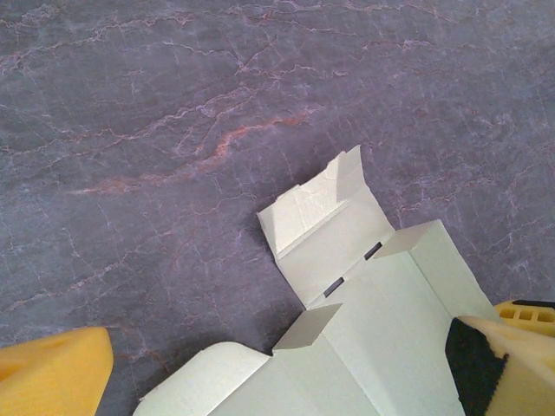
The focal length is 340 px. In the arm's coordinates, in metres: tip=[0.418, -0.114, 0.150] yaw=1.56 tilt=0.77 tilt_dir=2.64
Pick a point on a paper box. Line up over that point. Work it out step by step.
Paper box: at (382, 290)
Spot straight below the gripper: (190, 304)
Offset right in the picture ≈ 0.144 m
Offset up in the picture ≈ 0.007 m
Picture right, in the arm's axes = (cos(yaw), sin(yaw)) = (cos(1.56), sin(1.56)) = (0.011, 1.000)
Picture up, in the arm's axes = (-sin(yaw), cos(yaw)) = (-1.000, 0.011)
Move = offset right × picture right + offset up × picture up = 0.144 × (0.011, 1.000) + 0.007 × (-1.000, 0.011) = (-0.005, 0.144) m
New position = tip + move = (0.418, -0.114) + (-0.005, 0.144) = (0.413, 0.030) m
Length of the move = √((-0.005)² + 0.144²) = 0.144 m
Lined up to begin with (within 0.02 m)? 0.144 ≥ 0.02, so no
